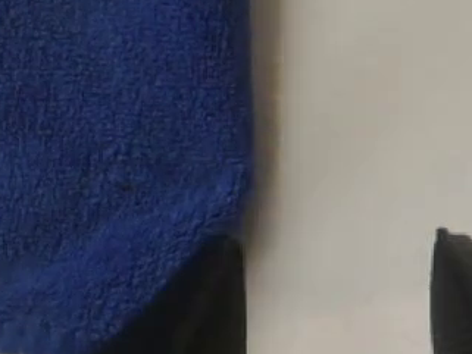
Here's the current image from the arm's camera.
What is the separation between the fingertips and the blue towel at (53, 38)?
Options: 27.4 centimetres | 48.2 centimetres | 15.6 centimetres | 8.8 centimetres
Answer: 8.8 centimetres
